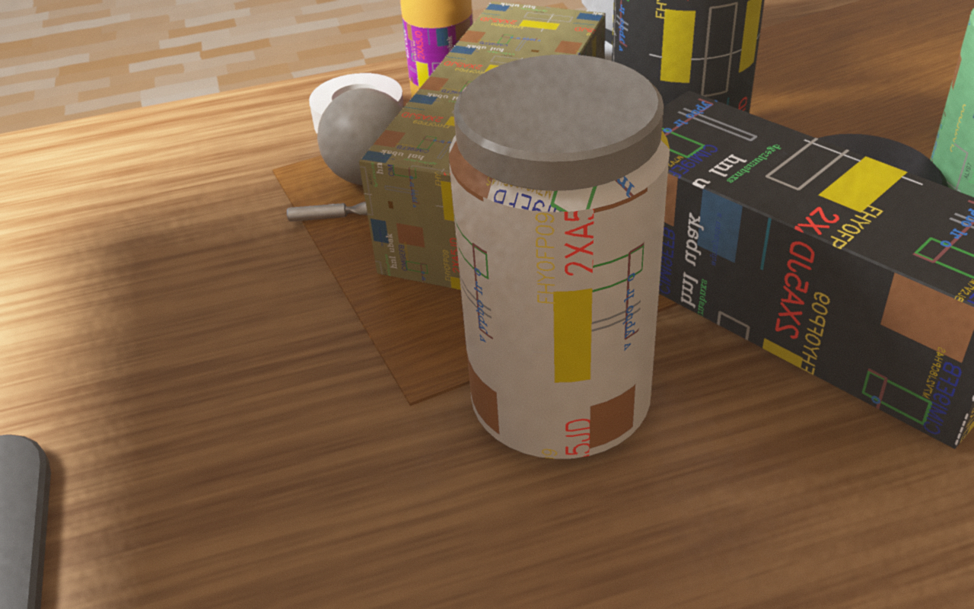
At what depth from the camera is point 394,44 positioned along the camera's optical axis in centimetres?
235.9

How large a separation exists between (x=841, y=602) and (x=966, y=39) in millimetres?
294

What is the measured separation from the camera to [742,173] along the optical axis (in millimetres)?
452

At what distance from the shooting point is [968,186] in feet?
1.675

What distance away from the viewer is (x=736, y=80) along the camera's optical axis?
20.76 inches

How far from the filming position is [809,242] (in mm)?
418

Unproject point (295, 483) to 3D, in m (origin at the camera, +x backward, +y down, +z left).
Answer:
(-0.426, 0.077, 0.083)

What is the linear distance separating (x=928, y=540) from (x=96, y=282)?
1.413 ft

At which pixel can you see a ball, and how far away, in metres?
[354,129], 0.556 metres

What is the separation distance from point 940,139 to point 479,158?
12.21 inches

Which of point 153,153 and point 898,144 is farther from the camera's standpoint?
point 153,153

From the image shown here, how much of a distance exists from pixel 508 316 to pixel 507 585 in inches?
4.11

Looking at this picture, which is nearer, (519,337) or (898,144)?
(519,337)

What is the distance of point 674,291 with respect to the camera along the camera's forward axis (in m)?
0.495

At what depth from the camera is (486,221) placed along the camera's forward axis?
350 mm

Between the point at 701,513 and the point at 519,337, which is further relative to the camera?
the point at 701,513

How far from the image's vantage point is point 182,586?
389 mm

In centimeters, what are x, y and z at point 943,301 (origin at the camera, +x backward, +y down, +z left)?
(-38.5, -0.1, -17.8)
